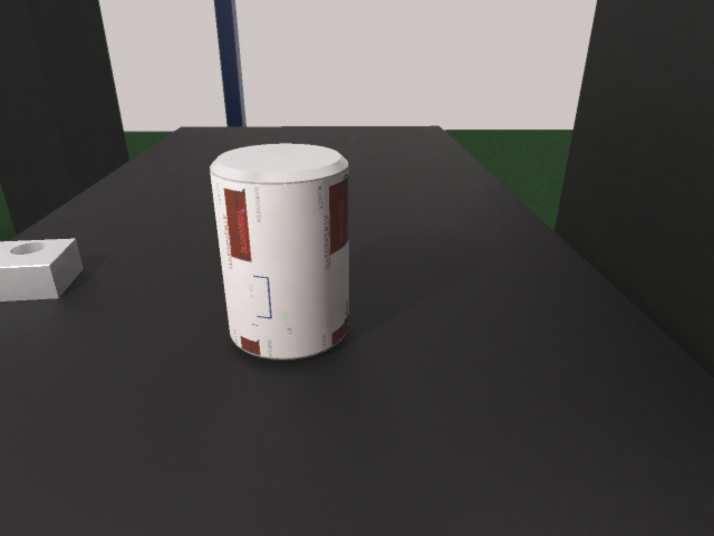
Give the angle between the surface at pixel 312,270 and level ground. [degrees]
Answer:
about 90 deg
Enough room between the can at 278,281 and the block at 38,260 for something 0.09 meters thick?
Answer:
yes
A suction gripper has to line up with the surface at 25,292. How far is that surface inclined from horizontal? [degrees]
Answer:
about 90 deg
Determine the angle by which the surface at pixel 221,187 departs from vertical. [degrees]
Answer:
about 0 deg
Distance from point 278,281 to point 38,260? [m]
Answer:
about 0.20 meters
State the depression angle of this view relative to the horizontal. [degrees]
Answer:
about 26 deg
